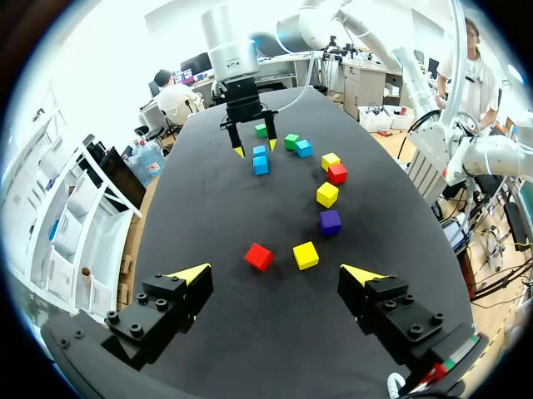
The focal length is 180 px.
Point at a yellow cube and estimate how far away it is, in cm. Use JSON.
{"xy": [306, 255], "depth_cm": 24.6}
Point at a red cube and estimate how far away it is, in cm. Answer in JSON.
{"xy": [258, 257], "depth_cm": 25.4}
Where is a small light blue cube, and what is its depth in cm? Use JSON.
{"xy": [260, 161], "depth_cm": 39.1}
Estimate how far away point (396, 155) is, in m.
1.448
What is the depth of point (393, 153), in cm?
147.8
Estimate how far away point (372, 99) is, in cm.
162.9
